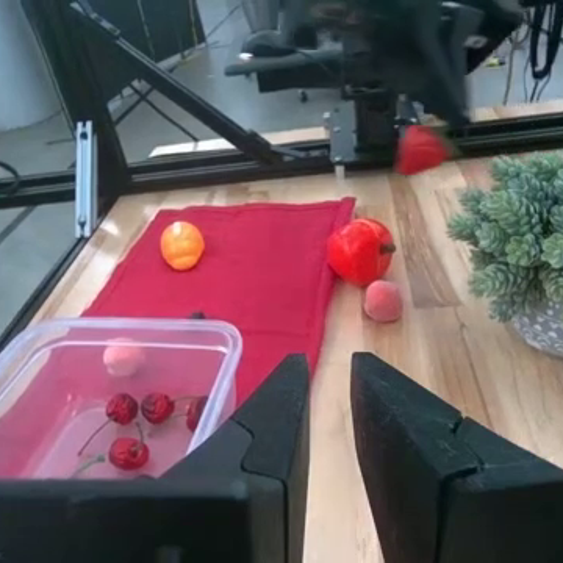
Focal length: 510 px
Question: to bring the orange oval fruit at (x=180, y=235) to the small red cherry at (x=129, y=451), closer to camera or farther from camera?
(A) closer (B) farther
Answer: A

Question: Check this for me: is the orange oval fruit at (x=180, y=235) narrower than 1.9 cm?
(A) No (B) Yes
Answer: A

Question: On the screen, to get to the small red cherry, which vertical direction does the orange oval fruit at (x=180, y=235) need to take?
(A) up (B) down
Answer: B

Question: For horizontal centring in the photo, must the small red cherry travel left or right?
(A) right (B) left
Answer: A

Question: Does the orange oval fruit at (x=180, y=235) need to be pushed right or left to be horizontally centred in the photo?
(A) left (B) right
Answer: B

